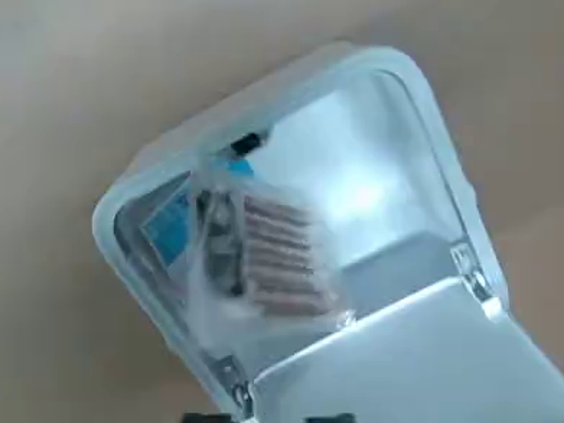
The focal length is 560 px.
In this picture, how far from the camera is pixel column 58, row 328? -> 37.3 cm from the camera.
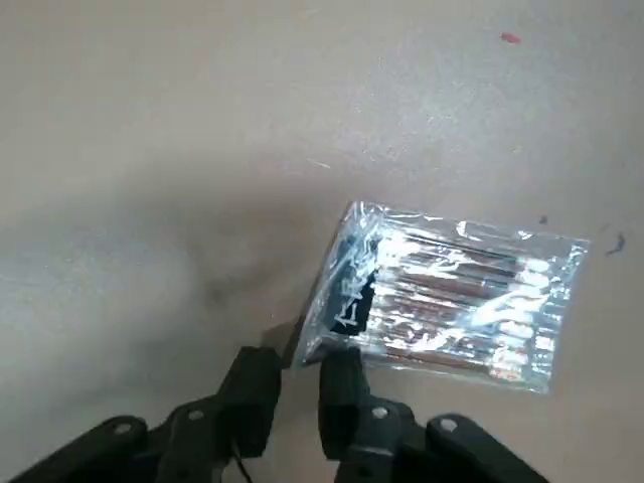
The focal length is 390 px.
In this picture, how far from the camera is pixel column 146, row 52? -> 15.6 cm from the camera.
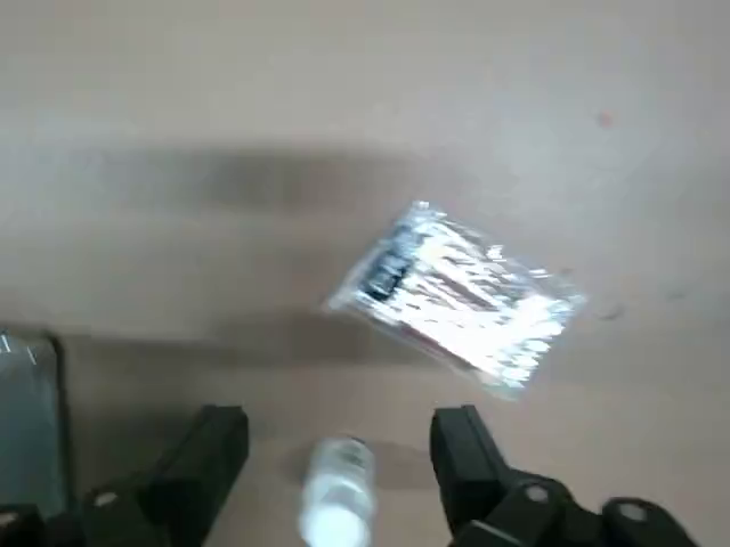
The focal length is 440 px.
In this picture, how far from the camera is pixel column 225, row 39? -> 21.8 cm from the camera.
